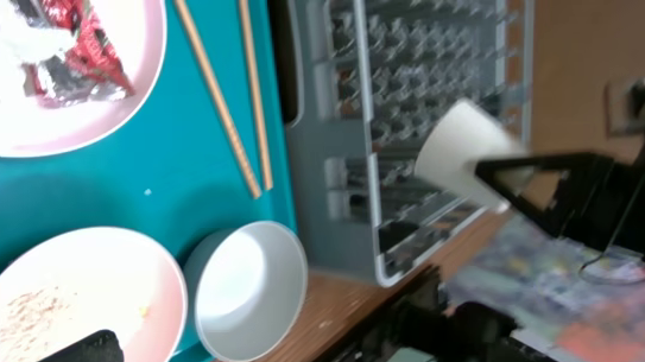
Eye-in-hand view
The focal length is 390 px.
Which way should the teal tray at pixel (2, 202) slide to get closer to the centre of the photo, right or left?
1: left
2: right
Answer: 2
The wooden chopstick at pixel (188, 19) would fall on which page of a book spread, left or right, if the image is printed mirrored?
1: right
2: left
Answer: 1
